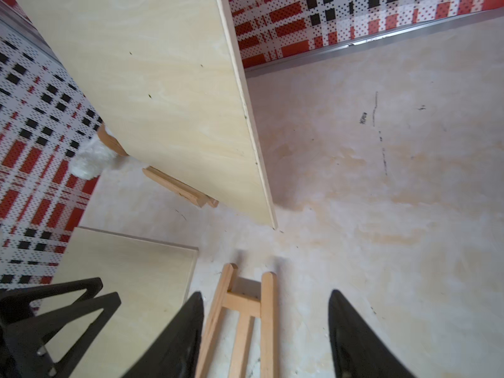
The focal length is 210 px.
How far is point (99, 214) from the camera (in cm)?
57.2
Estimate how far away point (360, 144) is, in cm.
33.9
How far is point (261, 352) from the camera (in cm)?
26.7
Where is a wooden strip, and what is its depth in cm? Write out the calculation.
Position in the image: (237, 302)
Edges: (224, 298), (260, 309)
Size in pixels = √((260 - 224)² + (309 - 298)²) = 38 px
Real size ≈ 5.6 cm
Depth = focal length · real size / size in pixels = 210 · 5.6 / 38 = 30.9 cm
